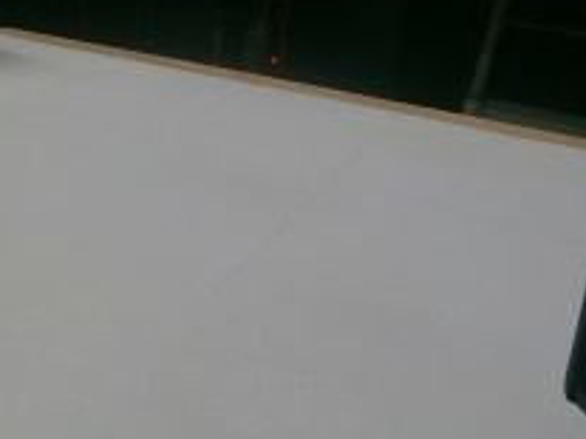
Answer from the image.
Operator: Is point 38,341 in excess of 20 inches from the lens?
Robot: nope
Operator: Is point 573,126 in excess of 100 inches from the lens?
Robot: nope
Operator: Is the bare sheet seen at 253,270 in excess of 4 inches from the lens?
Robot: yep
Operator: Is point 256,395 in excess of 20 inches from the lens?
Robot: nope
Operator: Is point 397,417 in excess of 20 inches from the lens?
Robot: nope
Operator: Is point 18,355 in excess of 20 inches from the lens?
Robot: nope
